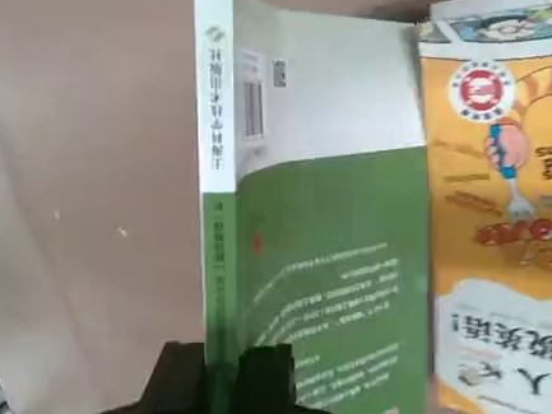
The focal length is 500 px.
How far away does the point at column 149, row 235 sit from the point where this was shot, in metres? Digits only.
0.550
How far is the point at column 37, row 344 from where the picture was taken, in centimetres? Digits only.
103.3
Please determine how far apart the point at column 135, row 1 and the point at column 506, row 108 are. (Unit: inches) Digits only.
12.7
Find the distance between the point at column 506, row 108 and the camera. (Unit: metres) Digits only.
0.233
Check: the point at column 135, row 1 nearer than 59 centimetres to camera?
yes
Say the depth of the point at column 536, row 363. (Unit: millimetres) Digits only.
270
